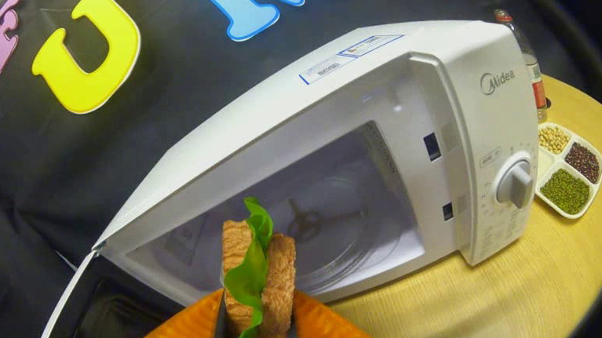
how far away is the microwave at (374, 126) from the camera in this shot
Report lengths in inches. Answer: Close to 6.0 in.
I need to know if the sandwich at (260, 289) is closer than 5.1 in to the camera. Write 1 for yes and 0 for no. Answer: 1
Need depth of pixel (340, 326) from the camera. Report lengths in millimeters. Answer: That's 89 mm.
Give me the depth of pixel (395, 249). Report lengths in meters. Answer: Around 0.247 m.
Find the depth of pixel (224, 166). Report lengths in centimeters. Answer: Estimated at 15.0 cm.
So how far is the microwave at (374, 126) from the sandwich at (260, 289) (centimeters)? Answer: Around 12.4 cm.
